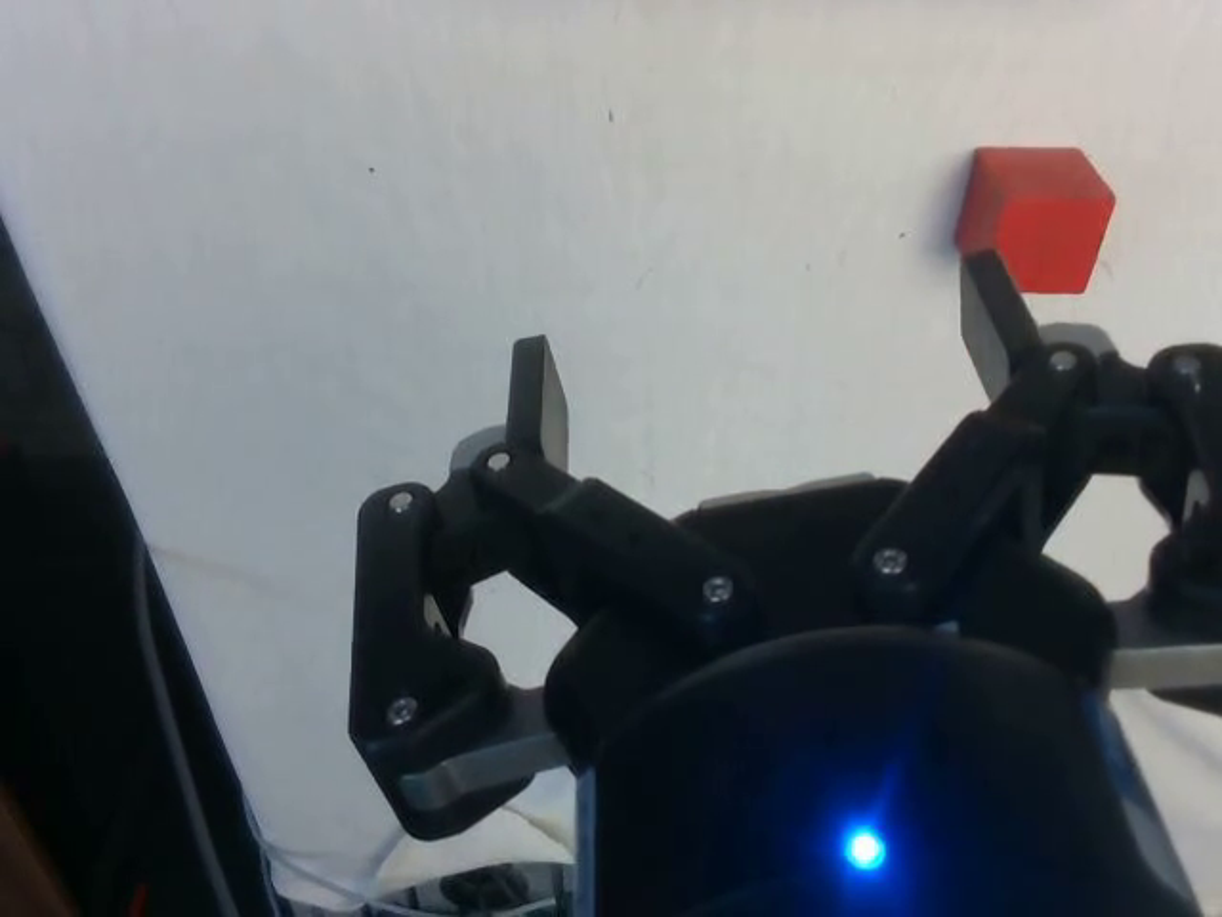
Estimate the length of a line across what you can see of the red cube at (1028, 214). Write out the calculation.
Actual size ≈ 6.5 cm
Opposite edges: (964, 199), (1105, 233)
Size in the image = sqrt((1105 - 964)^2 + (233 - 199)^2) = 145 px
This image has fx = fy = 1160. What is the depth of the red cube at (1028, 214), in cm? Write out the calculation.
Depth = focal length * actual size / size in the image = 1160 * 6.5 / 145 = 52.0 cm
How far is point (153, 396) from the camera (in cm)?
62.3
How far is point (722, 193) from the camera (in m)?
0.550
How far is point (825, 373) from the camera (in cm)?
61.9
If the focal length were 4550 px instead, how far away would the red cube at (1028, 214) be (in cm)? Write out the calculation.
Depth = focal length * actual size / size in the image = 4550 * 6.5 / 145 = 204.0 cm
